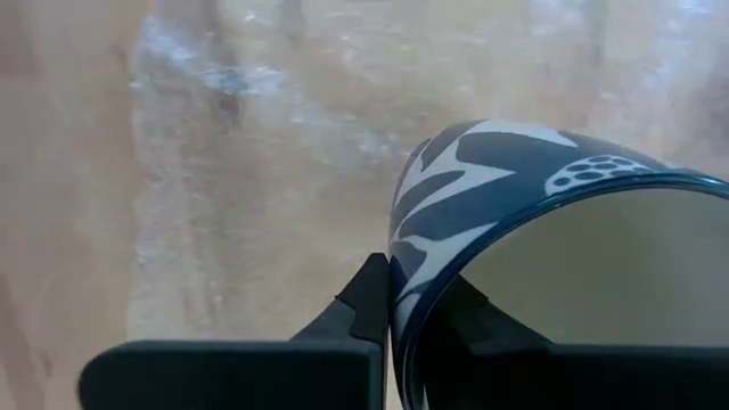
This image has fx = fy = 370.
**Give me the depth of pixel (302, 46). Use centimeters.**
about 15.7 centimeters

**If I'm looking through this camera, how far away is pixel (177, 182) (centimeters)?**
about 16.9 centimeters

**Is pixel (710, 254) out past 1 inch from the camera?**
yes

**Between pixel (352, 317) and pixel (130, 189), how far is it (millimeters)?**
about 149 millimeters

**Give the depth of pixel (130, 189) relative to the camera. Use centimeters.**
about 16.8 centimeters

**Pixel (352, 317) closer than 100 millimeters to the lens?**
yes

